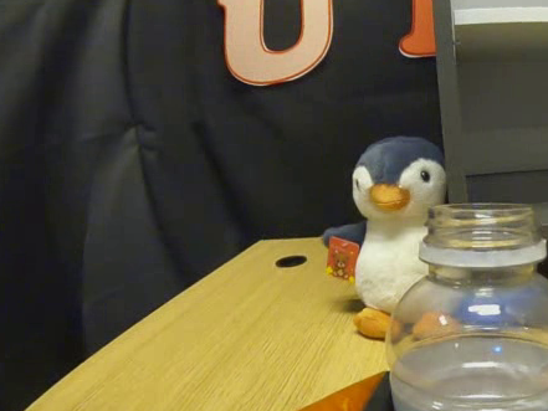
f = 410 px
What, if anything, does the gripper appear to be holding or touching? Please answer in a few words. Nothing that can be clearly seen.
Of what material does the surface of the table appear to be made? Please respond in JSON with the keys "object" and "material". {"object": "table surface", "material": "wood or wood-effect laminate"}
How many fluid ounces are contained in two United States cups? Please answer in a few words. 16 fluid ounces.
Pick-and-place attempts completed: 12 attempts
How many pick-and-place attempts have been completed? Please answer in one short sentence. A total of 12 attempts have been completed.
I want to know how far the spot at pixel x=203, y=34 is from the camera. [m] 0.933
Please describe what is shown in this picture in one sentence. A plush penguin with a red tag stands on a light wooden table behind a clear, rounded jar, with a dark cloth backdrop bearing parts of orange characters and a grey shelving unit to the right.
